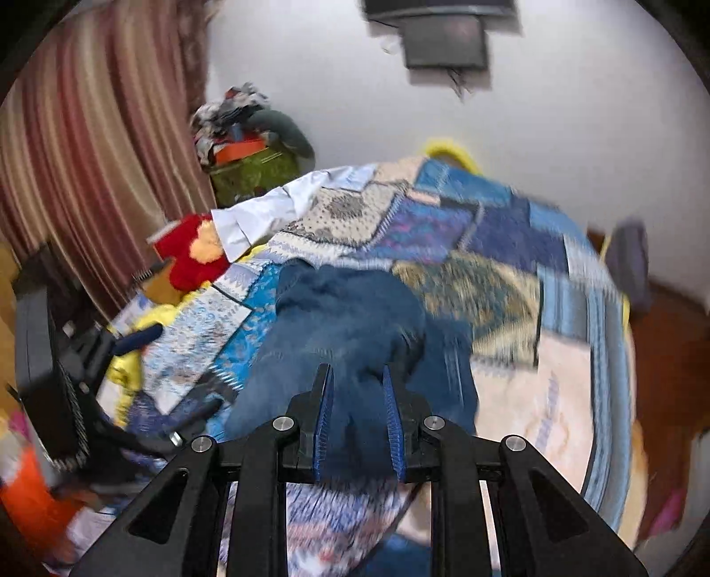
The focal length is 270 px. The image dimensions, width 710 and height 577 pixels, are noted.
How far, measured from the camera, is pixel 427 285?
37.9cm

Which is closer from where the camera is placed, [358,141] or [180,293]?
[180,293]

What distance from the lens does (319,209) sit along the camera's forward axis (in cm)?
67.6

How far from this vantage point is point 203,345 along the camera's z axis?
422mm

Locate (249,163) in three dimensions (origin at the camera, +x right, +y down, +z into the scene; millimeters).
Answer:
(-632, -792, 1358)

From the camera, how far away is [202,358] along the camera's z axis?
0.41 meters

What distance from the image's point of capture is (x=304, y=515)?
0.20 meters

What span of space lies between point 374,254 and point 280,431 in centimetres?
42.9

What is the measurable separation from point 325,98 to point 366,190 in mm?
1115

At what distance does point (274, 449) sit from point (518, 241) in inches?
20.56

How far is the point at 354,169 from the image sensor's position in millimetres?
776

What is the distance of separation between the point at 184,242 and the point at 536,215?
0.90m

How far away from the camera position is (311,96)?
130.9cm

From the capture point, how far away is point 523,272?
1.242 feet

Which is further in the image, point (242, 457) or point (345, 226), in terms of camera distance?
point (345, 226)

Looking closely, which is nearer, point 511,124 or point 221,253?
point 221,253

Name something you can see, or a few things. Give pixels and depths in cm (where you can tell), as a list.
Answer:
- green basket (253, 173): 140.7 cm
- garment (351, 320)
- white cloth (271, 213): 72.1 cm
- striped curtain (89, 147)

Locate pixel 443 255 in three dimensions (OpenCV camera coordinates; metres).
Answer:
(0.139, -0.070, 0.421)
